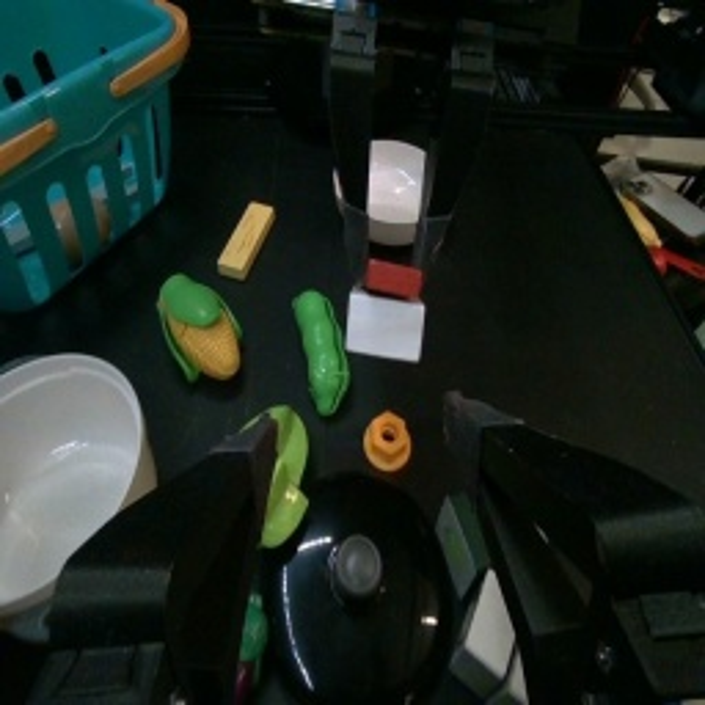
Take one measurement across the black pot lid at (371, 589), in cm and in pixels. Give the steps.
Real span ≈ 10.4 cm
Edges: (271, 589), (450, 589)
Span in the image = 450 - 271 = 179 px
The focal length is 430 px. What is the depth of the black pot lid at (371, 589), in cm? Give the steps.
Distance = focal length * real span / span in the image = 430 * 10.4 / 179 = 25.0 cm
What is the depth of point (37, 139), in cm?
27.8
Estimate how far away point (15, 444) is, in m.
0.265
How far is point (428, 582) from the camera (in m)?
0.251
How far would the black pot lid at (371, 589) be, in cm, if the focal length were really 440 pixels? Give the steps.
Distance = focal length * real span / span in the image = 440 * 10.4 / 179 = 25.6 cm
